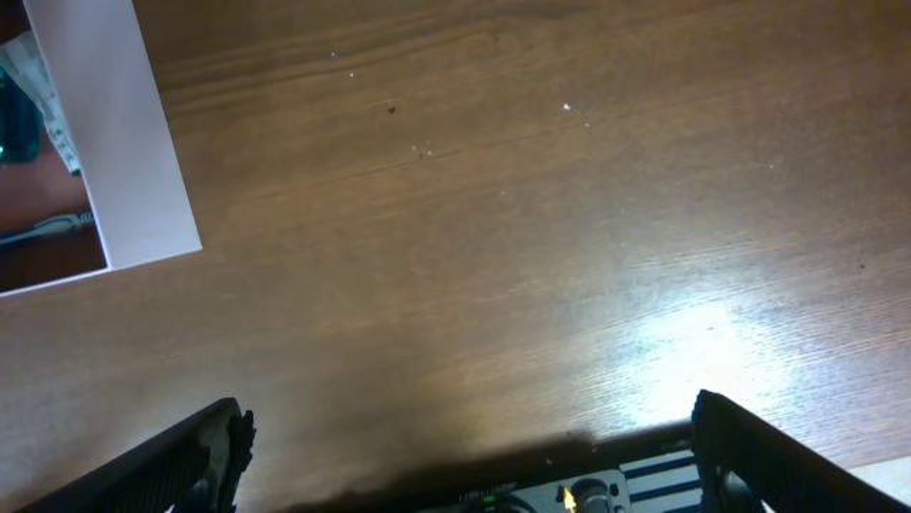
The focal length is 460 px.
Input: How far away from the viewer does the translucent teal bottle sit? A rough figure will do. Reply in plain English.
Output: The range from the camera to the translucent teal bottle is 0.31m.
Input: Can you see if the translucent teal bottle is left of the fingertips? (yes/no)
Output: yes
